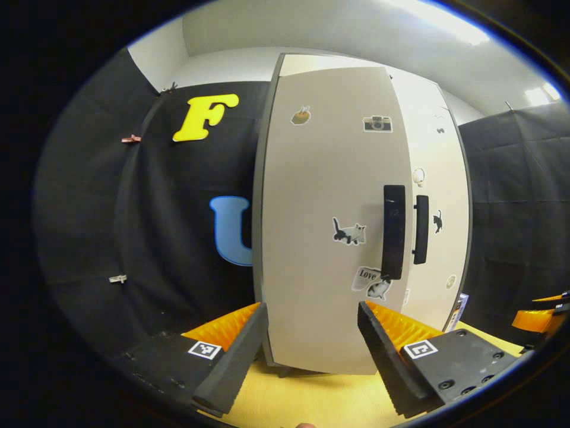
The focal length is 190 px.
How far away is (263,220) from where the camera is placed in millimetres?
325

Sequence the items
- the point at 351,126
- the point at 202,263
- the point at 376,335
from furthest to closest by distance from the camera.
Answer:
the point at 202,263 > the point at 351,126 > the point at 376,335

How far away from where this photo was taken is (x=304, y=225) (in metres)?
0.29

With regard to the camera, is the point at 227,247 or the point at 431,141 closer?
the point at 431,141

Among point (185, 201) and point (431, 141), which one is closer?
point (431, 141)

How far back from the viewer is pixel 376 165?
246 mm

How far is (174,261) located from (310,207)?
0.69 meters

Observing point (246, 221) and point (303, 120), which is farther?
point (246, 221)

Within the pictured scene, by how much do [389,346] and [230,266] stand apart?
705 mm

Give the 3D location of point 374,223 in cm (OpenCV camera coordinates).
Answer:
(12.5, 1.6, 24.3)

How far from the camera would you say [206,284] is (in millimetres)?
689

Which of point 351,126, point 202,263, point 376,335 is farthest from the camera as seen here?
point 202,263

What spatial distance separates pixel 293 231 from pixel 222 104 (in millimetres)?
851

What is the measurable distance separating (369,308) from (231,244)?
0.65 m

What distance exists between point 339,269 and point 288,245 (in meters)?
0.09

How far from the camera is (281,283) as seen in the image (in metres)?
0.31

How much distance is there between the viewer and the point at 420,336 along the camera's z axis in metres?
0.07

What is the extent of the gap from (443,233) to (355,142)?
0.898 ft

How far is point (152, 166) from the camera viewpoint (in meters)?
0.71

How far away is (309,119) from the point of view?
11.83 inches

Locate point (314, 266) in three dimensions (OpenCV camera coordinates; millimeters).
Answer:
(45, 93, 282)

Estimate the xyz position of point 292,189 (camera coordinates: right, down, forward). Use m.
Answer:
(0.012, -0.045, 0.305)

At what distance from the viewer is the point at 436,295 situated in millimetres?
280
